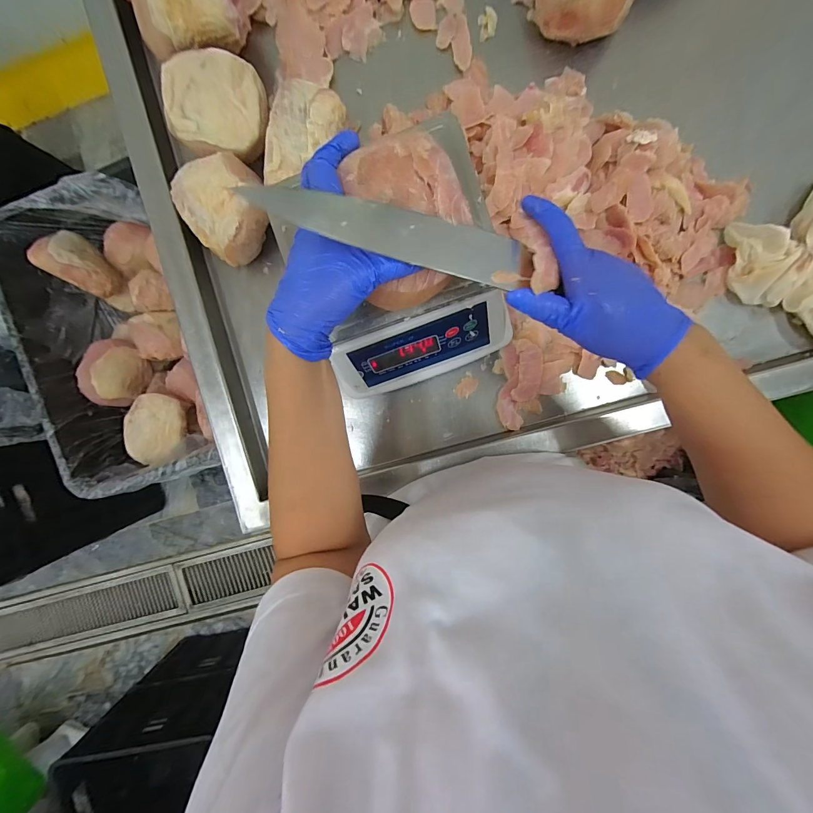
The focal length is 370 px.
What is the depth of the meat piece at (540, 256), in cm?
30.3
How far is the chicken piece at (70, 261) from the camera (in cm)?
71.4
